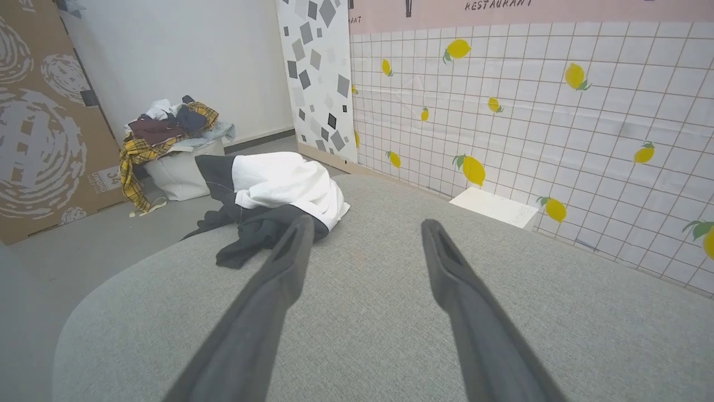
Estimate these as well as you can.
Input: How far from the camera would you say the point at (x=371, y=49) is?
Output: 101.8 centimeters
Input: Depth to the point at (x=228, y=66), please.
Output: 164.9 centimeters
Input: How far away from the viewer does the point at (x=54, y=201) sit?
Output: 116.2 centimeters
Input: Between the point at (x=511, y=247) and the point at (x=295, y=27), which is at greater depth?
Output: the point at (x=295, y=27)
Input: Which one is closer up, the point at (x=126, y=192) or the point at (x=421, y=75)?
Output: the point at (x=421, y=75)
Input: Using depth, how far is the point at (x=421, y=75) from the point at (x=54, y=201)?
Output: 165.0 centimeters
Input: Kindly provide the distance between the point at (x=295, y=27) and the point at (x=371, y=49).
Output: 49.6 centimeters
